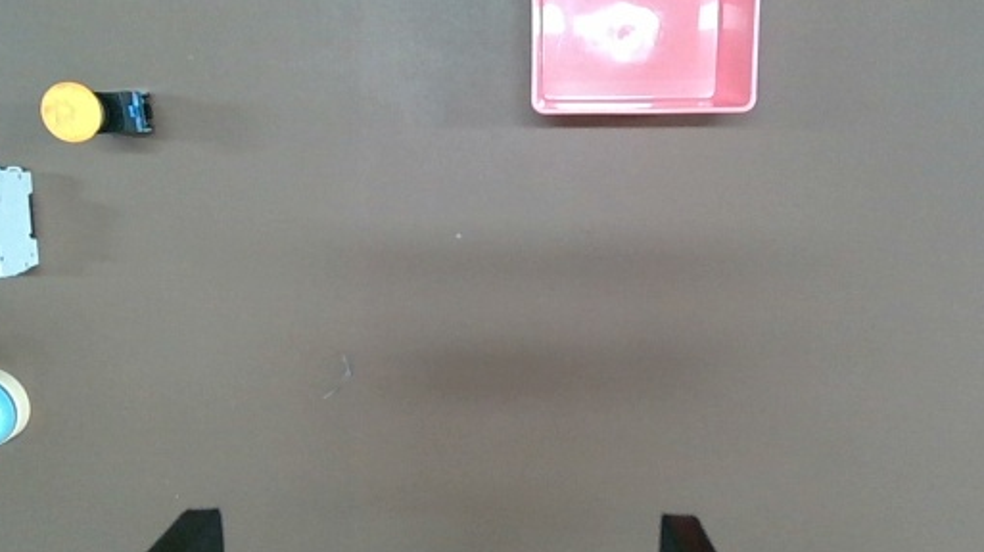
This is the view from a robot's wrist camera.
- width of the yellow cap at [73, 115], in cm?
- Maybe 4.2cm.
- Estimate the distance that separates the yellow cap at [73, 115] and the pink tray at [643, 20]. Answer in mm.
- Looks like 391mm.
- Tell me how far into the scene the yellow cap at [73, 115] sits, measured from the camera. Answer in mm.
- Somewhere near 477mm.
